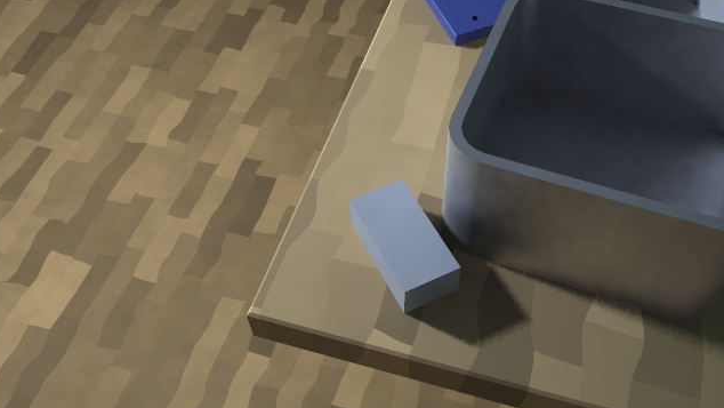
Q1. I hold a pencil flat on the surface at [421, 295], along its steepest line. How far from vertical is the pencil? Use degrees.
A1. approx. 0°

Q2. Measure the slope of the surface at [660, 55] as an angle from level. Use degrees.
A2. approx. 90°

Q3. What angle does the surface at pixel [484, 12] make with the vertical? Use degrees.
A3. approx. 90°

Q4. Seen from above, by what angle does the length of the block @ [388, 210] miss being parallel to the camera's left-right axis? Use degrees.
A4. approx. 64°

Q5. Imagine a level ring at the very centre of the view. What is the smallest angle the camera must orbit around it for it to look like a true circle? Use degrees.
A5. approx. 37°

